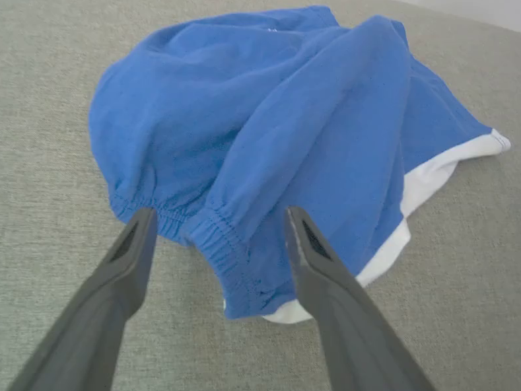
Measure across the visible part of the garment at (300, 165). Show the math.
Real span ≈ 21.4 cm
Opposite edges: (173, 26), (390, 264)
Apparent span = sqrt((390 - 173)^2 + (264 - 26)^2) = 322 px
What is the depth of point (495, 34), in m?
0.45
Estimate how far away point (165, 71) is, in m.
0.18
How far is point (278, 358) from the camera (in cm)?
17.9
